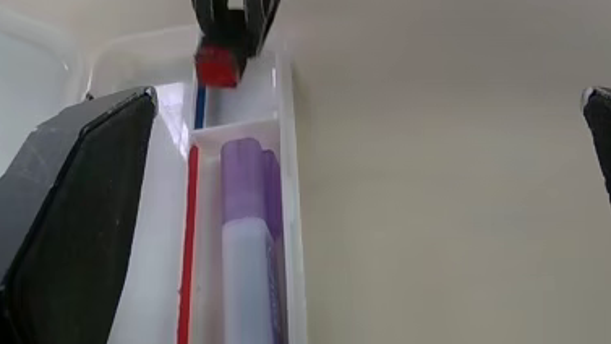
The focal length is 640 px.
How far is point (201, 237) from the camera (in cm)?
23.4
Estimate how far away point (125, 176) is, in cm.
8.9
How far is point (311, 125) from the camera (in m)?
0.262
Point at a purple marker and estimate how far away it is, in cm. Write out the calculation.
Location: (252, 318)
Edge pixels: (223, 290), (277, 289)
Size in the image = √((277 − 223)² + (290 − 289)²) = 54 px
Physical size ≈ 1.8 cm
Distance = focal length × physical size / size in the image = 640 × 1.8 / 54 = 21.3 cm
